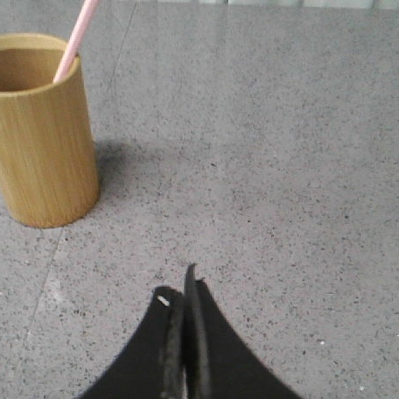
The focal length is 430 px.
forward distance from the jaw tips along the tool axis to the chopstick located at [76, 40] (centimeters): 21.1
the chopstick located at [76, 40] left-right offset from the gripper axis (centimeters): left by 7.0
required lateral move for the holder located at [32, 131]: left
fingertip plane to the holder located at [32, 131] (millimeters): 187
